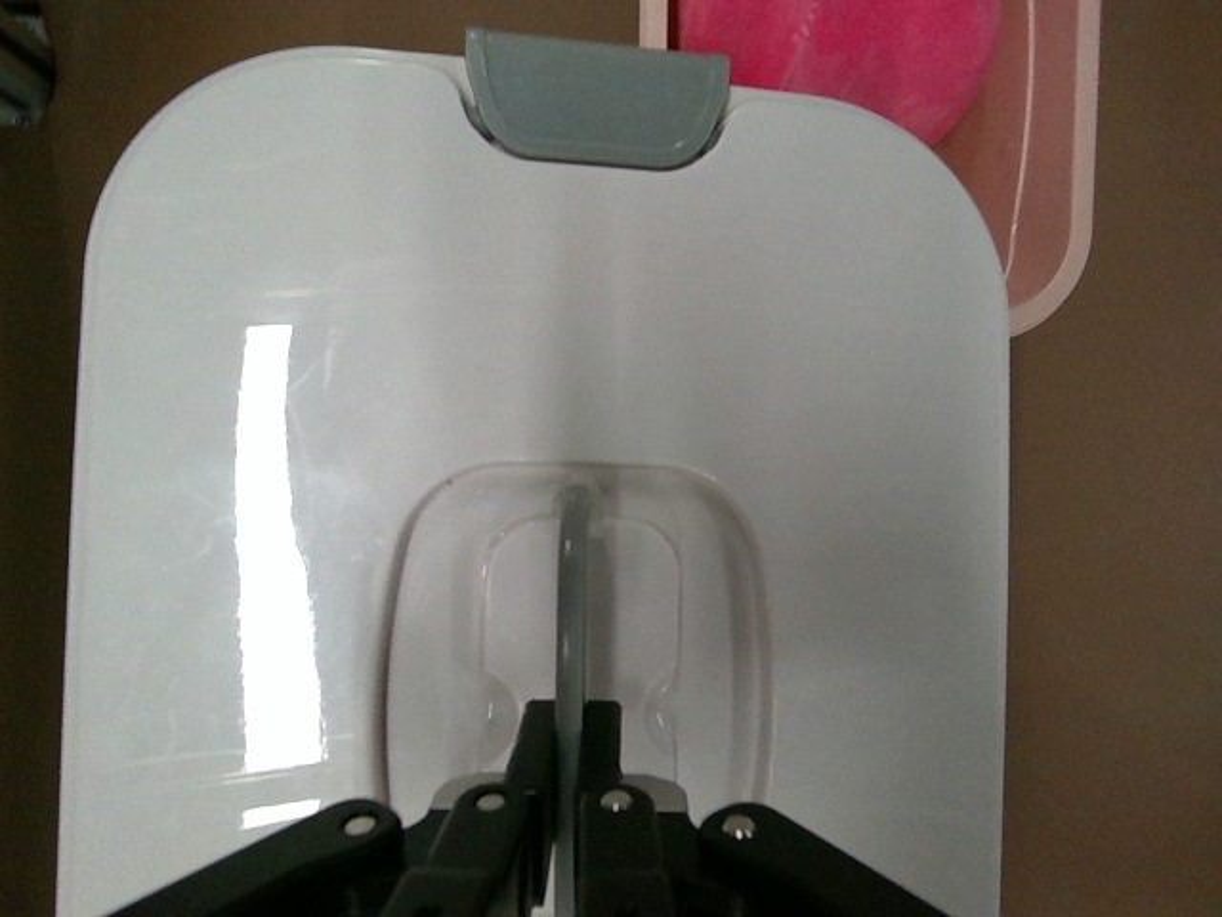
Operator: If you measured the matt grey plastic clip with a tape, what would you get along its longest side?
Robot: 2.3 inches
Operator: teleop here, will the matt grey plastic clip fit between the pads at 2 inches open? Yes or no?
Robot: Yes
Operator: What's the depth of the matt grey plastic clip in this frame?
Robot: 6.9 inches
